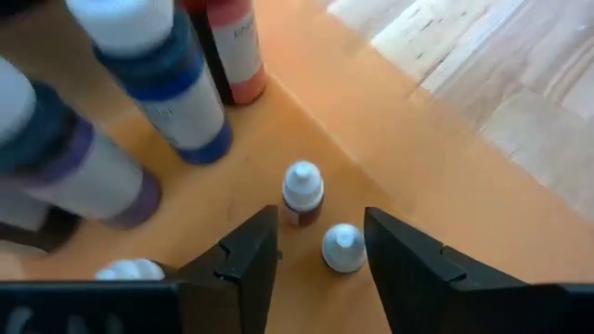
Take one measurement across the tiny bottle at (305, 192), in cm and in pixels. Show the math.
Real size ~ 1.7 cm
Opposite edges: (282, 192), (323, 192)
Size in the image = 323 - 282 = 41 px
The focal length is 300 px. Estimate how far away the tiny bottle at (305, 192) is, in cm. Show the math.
Depth = focal length * real size / size in the image = 300 * 1.7 / 41 = 12.4 cm
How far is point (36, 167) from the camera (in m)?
0.09
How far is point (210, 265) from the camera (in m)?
0.06
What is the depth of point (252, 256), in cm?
6.7
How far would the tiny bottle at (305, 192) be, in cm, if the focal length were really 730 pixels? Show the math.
Depth = focal length * real size / size in the image = 730 * 1.7 / 41 = 30.3 cm
